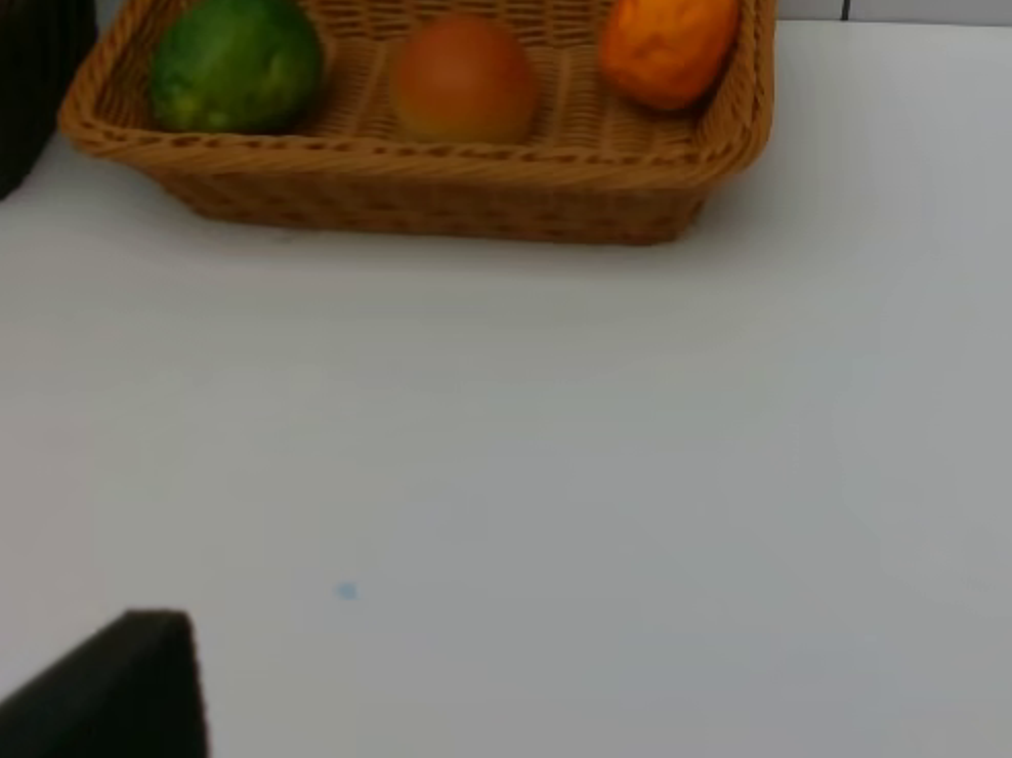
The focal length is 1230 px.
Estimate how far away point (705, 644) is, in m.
0.418
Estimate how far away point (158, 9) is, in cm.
59.2
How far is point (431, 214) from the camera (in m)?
0.543
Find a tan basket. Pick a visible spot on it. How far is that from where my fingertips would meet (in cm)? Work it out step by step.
Where the fingertips would meet: at (664, 664), depth: about 12.0 cm
Tan basket: at (437, 195), depth: about 52.5 cm
Forward = object depth - fingertip depth = 52.5 - 12.0 = 40.5 cm
Right of the fingertips: about -8.1 cm
Down from the fingertips: about -9.5 cm
Distance = sqrt(forward^2 + right^2 + down^2) = sqrt(40.5^2 + (-8.1)^2 + (-9.5)^2) = 42.4 cm
